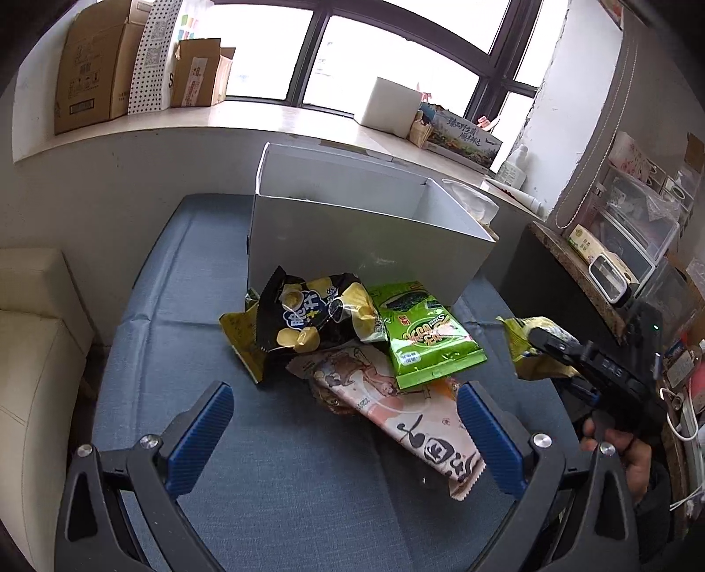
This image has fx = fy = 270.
* **the black chip bag at (x=309, y=317) distance to camera:** 22.3 cm.
* **depth diff the open white box at (x=370, y=238) - the green seaweed bag at (x=423, y=339):** 3.8 cm.
* **camera depth of the pink illustrated bag at (x=397, y=409):** 18.8 cm.
* **the green seaweed bag at (x=423, y=339) / the pink illustrated bag at (x=397, y=409) distance:** 6.6 cm.
* **the spot at pixel (x=387, y=240) depth (from camera):** 26.8 cm.
* **the spot at pixel (x=458, y=377) depth (from camera):** 29.0 cm.
* **range to the spot at pixel (x=368, y=277):** 30.3 cm.
* **far object the spot at pixel (x=145, y=174) vs the spot at pixel (x=432, y=380):** The spot at pixel (x=145, y=174).
